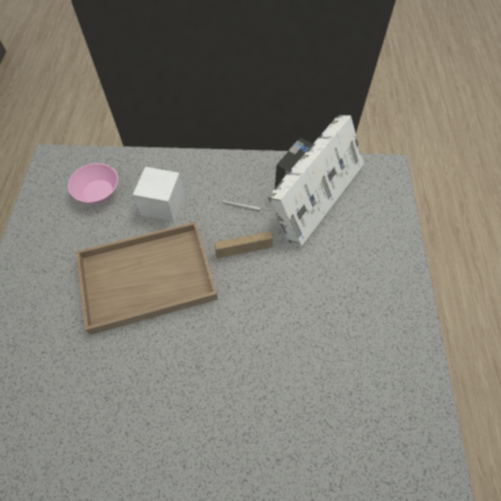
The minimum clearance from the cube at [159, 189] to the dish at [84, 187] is 0.041 m.
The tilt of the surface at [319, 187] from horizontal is 61 degrees.
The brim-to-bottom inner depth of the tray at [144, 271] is 0.015 m.
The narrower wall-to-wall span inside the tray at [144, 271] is 0.106 m.
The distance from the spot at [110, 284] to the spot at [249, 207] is 0.219 m.
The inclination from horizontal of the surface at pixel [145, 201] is 89 degrees.
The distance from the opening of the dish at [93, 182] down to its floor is 0.022 m.
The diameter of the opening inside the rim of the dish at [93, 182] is 0.068 m.
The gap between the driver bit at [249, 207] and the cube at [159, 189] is 0.060 m.
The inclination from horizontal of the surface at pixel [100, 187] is 0 degrees.
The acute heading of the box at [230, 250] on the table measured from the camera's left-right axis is 13 degrees.
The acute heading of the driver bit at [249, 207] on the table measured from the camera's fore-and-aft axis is 76 degrees.
